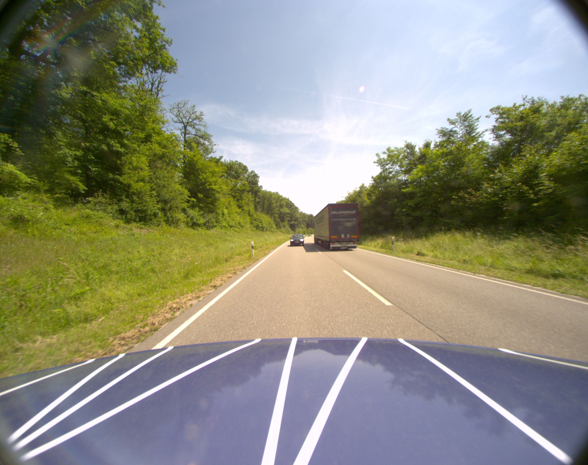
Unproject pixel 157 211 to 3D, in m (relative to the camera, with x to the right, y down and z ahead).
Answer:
(-10.98, -1.87, 16.47)

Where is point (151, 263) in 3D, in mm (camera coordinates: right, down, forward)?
(-6313, 1285, 9103)

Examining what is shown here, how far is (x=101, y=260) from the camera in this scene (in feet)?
25.8

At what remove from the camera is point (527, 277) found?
23.5 ft

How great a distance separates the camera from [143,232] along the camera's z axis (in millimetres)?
14050

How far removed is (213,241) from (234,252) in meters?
4.67

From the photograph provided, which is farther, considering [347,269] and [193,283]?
[347,269]

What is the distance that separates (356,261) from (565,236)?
9.44 m

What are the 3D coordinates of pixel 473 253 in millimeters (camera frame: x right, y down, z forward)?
(9638, 1013, 11179)

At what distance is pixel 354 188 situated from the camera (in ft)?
175

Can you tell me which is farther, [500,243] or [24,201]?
[500,243]

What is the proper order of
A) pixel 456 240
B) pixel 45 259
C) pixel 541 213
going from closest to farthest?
pixel 45 259 → pixel 541 213 → pixel 456 240

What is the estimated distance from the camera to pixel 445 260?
36.7 ft

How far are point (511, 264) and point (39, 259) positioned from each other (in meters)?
16.2

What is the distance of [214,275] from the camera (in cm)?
880

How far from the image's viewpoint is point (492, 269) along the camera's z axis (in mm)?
8415

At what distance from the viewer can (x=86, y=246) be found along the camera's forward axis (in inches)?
334

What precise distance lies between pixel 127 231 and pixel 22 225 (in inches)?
192

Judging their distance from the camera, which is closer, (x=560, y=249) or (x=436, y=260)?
(x=560, y=249)

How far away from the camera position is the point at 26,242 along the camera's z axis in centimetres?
700

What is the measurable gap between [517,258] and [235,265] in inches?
535

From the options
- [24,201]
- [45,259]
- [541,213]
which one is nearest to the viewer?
[45,259]

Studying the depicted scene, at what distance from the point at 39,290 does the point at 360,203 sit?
15.5 meters
